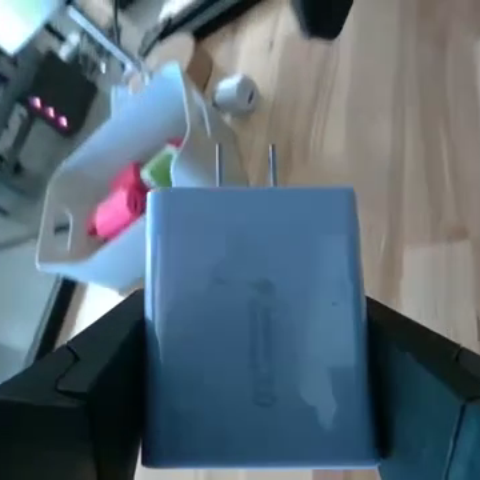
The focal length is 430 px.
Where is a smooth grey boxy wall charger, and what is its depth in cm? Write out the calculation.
Location: (259, 402)
Opposite edges: (145, 307), (364, 309)
Span in pixels = sqrt((364 - 145)^2 + (309 - 307)^2) = 219 px
Physical span ≈ 4.3 cm
Distance = focal length * physical span / span in pixels = 430 * 4.3 / 219 = 8.4 cm
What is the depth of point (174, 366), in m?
0.082
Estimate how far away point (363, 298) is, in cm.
8.6
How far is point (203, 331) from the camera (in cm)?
8.4
